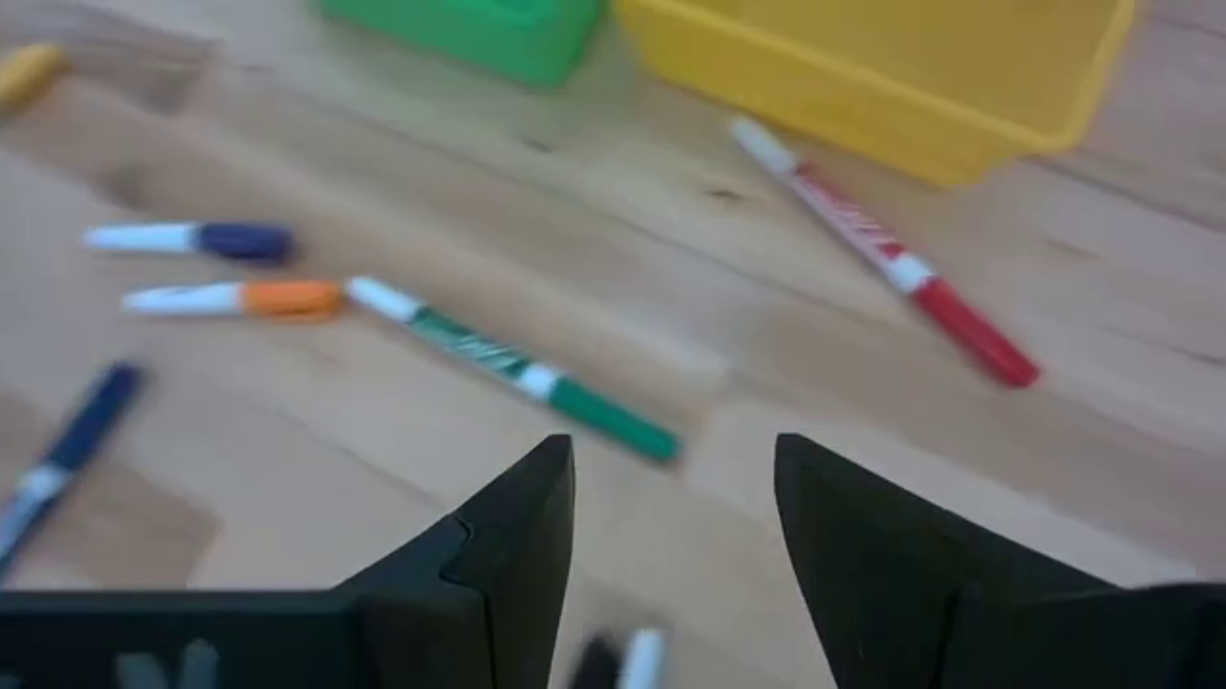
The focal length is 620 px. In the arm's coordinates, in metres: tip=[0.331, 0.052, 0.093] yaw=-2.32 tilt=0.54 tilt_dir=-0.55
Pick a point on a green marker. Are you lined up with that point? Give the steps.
Green marker: pixel (514, 370)
Where the gripper would land: (682, 452)
Gap right in the image ≈ -0.058 m
Gap up in the image ≈ 0.029 m
Image right, in the arm's axes = (cos(yaw), sin(yaw)) = (cos(-2.32), sin(-2.32)) = (-0.681, -0.732)
Image up, in the arm's axes = (-sin(yaw), cos(yaw)) = (0.732, -0.681)
Move = gap right · image right + gap up · image up = -0.058 · (-0.681, -0.732) + 0.029 · (0.732, -0.681) = (0.061, 0.023) m
Target = tip + move = (0.331, 0.052) + (0.061, 0.023) = (0.392, 0.075) m
Length of the move = √(0.061² + 0.023²) = 0.065 m
Lined up (within 0.02 m)? 0.065 ≥ 0.02, so no
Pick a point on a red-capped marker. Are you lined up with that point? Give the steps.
Red-capped marker: pixel (885, 247)
Where the gripper would land: (682, 452)
Gap right in the image ≈ 0.072 m
Gap up in the image ≈ 0.071 m
Image right, in the arm's axes = (cos(yaw), sin(yaw)) = (cos(-2.32), sin(-2.32)) = (-0.681, -0.732)
Image up, in the arm's axes = (-sin(yaw), cos(yaw)) = (0.732, -0.681)
Move = gap right · image right + gap up · image up = 0.072 · (-0.681, -0.732) + 0.071 · (0.732, -0.681) = (0.003, -0.101) m
Target = tip + move = (0.331, 0.052) + (0.003, -0.101) = (0.334, -0.049) m
Length of the move = √(0.003² + (-0.101)²) = 0.101 m
Lined up (within 0.02 m)? 0.101 ≥ 0.02, so no
